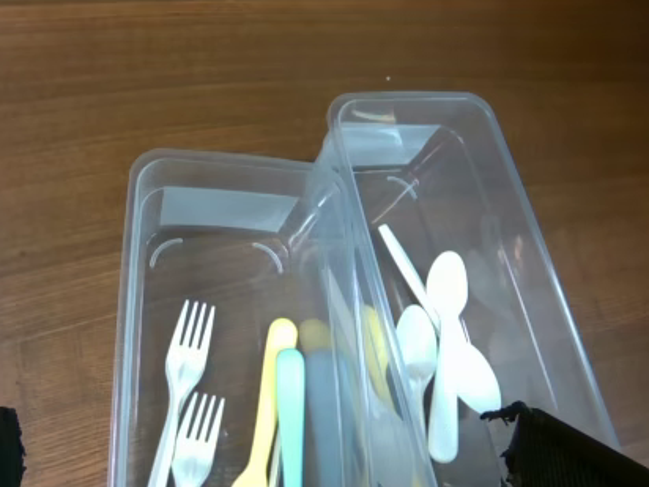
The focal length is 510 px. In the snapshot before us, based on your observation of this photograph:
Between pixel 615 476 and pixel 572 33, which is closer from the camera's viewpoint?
pixel 615 476

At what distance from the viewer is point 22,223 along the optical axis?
1.122 feet

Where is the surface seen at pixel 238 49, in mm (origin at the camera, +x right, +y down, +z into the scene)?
(-79, -176, 461)

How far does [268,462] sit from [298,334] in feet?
0.301

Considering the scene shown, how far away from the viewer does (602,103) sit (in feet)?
1.979

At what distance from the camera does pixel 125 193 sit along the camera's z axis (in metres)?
0.376

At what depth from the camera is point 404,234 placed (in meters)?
0.446

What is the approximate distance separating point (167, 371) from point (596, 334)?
375 mm

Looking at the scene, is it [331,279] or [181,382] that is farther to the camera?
[331,279]

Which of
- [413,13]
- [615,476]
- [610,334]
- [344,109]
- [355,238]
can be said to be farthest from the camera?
[413,13]

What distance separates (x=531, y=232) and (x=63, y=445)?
33.9 cm

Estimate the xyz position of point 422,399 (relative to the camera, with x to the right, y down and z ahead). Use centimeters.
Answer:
(7.2, 11.6, 38.8)

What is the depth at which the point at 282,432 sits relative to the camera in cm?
33.8

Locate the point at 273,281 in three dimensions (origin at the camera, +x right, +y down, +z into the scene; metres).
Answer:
(-0.040, 0.029, 0.391)

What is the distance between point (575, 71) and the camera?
23.92 inches

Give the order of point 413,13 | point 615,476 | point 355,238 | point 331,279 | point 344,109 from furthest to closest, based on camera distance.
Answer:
point 413,13 > point 331,279 > point 344,109 > point 355,238 > point 615,476

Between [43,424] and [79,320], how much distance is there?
0.228ft

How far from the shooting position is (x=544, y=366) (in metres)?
0.368

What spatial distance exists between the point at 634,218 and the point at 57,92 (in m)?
0.557

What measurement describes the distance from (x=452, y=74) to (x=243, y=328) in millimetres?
345

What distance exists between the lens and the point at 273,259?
0.398 m

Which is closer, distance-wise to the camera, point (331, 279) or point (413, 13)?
point (331, 279)

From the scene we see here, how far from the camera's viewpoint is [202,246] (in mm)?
380
